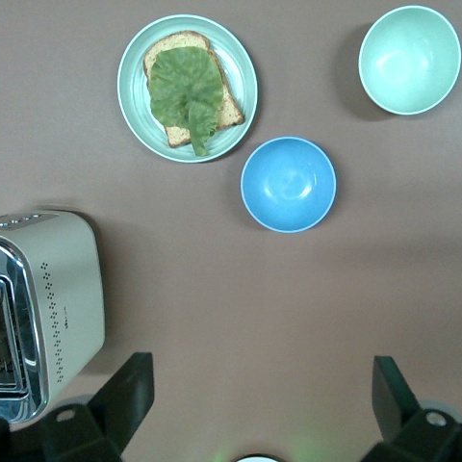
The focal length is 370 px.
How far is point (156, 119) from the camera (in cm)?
54.9
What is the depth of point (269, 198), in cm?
56.8
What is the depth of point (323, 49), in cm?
53.5
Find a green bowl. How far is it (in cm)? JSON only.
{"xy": [411, 50], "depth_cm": 51.8}
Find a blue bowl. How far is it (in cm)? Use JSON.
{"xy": [289, 173], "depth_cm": 56.5}
